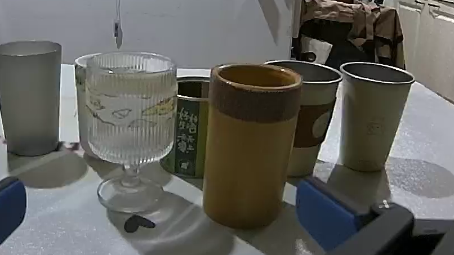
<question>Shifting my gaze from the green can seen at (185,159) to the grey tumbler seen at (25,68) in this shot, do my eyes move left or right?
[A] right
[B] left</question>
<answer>B</answer>
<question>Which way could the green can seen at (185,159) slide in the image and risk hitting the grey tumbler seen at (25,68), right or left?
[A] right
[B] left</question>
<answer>B</answer>
